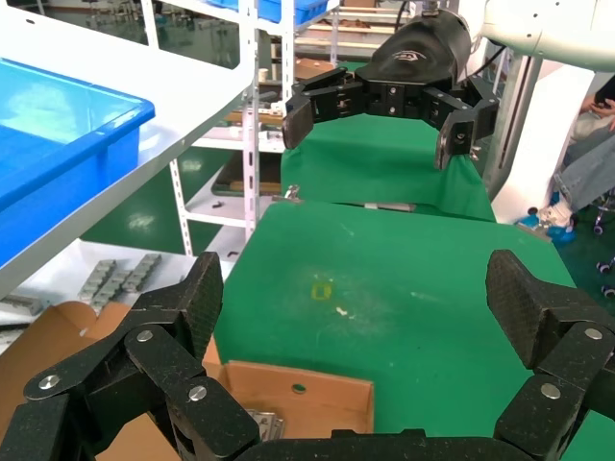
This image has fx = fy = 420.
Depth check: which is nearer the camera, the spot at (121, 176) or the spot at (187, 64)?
the spot at (121, 176)
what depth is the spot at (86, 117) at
42.9 centimeters
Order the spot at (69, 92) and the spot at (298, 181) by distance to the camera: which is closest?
the spot at (69, 92)
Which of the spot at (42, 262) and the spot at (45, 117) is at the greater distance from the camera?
the spot at (45, 117)
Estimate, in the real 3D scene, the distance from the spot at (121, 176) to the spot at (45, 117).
12.3 centimeters
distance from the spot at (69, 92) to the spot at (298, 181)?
97.9 centimeters
